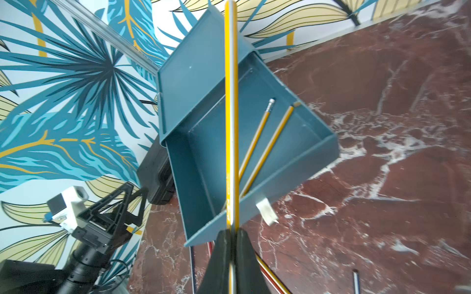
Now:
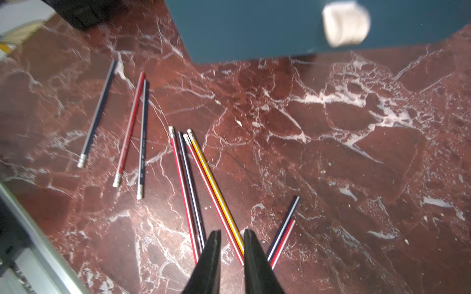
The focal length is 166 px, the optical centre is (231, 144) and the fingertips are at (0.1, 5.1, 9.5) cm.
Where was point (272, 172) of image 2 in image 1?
[321, 255]
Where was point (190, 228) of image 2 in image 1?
out of view
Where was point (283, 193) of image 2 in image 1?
[340, 273]
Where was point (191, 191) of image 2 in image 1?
out of view
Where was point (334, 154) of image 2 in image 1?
[366, 213]
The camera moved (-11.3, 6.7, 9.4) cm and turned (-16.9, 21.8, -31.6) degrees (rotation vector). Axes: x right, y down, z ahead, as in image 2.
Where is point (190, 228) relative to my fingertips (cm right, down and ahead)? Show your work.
Same point in image 1: out of view, so can't triangulate
Depth ≈ 22.6 cm
Right of the camera ≈ -5.6 cm
Down from the camera ≈ 10.7 cm
Offset = (right, down, depth) − fingertips = (-5.6, 10.7, 22.6) − (0.1, 5.1, 9.5) = (-5.7, 5.6, 13.1) cm
Would the fingertips close on that exact spot? no
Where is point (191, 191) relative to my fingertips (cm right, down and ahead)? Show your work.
Same point in image 1: out of view, so can't triangulate
Depth ≈ 24.0 cm
Right of the camera ≈ -5.7 cm
Down from the camera ≈ 6.4 cm
Offset = (right, down, depth) − fingertips = (-5.7, 6.4, 24.0) − (0.1, 5.1, 9.5) = (-5.8, 1.3, 14.5) cm
Would the fingertips close on that exact spot? no
